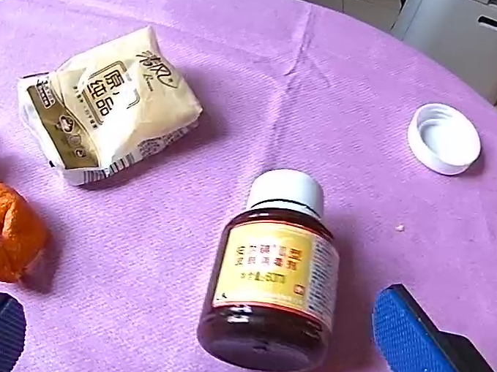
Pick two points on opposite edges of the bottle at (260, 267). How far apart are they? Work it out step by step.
Real size ≈ 4.1 cm
Edges: (216, 256), (337, 286)
Size in the image = √((337 - 216)² + (286 - 256)²) = 125 px
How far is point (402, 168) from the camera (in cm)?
20.9
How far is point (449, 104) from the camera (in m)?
0.237
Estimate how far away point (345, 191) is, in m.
0.201
